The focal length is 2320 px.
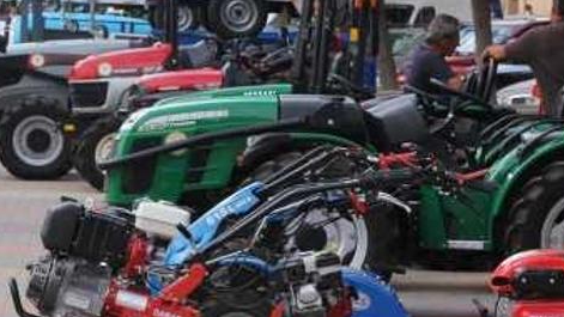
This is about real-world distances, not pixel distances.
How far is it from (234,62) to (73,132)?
2.72m

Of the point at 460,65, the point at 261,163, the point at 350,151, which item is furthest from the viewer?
the point at 460,65

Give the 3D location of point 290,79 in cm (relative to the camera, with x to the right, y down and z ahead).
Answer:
(6, -61, 1795)

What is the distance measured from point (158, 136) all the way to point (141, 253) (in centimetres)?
479

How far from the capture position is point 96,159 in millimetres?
21535

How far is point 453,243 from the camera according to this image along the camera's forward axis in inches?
530

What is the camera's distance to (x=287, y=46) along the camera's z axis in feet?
80.2

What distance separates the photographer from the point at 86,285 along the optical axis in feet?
31.9

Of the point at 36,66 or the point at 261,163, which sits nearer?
the point at 261,163

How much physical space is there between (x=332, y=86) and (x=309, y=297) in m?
5.84

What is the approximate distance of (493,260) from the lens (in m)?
13.7

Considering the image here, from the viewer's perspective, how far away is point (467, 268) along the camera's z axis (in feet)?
45.6

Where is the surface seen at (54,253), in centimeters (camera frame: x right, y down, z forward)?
(-96, 40, 975)

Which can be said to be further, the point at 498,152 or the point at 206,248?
the point at 498,152

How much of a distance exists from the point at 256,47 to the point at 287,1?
6.49 m

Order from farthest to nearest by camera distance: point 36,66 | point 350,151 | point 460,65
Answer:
point 460,65
point 36,66
point 350,151

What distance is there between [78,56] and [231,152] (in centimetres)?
1028

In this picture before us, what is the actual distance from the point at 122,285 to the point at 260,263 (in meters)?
0.84

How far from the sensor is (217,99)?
47.1 ft

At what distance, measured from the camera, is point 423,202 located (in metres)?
13.4

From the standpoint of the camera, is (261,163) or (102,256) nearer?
(102,256)

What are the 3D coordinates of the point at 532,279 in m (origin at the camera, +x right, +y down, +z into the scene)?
(1.00, 0.48, 9.28)

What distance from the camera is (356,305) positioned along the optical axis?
445 inches
